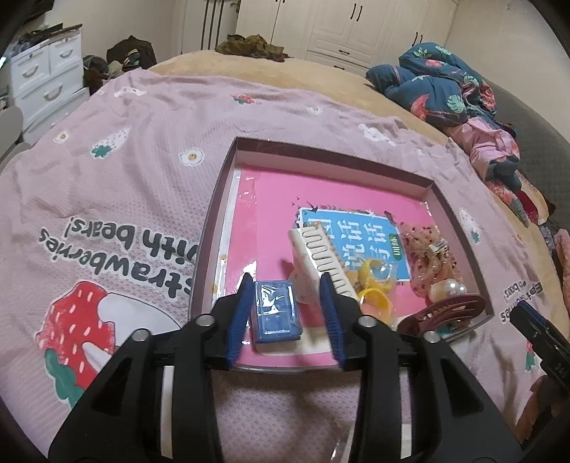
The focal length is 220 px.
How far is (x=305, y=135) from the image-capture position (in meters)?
0.324

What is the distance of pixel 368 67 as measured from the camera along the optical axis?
1.854 meters

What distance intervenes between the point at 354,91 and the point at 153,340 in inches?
39.24

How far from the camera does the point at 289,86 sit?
1.851 ft

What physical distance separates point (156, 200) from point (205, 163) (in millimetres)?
77

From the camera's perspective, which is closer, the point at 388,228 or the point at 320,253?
the point at 320,253

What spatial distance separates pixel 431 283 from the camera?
0.193 metres

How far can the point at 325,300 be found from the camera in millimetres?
99

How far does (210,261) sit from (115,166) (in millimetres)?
188

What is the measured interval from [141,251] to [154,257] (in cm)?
1.4

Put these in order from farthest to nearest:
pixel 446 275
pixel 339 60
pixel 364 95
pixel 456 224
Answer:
pixel 339 60 → pixel 364 95 → pixel 456 224 → pixel 446 275

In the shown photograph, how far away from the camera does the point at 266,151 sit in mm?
247

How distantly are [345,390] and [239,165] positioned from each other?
0.837ft

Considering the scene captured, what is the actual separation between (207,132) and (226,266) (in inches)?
8.14

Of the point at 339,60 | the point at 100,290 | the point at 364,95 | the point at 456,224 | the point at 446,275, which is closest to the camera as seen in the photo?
the point at 100,290

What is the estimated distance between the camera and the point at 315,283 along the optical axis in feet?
0.471

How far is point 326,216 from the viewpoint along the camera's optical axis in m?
0.232

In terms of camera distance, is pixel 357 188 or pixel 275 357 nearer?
pixel 275 357

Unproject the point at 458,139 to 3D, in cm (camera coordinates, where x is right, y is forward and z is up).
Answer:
(80.7, 72.4, 42.2)

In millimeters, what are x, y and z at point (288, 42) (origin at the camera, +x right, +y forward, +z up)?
(33, 1694, 1990)

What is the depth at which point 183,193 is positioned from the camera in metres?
0.205

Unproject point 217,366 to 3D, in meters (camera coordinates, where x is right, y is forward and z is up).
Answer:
(-0.023, 0.063, -0.047)

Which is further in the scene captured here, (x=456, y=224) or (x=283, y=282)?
(x=456, y=224)
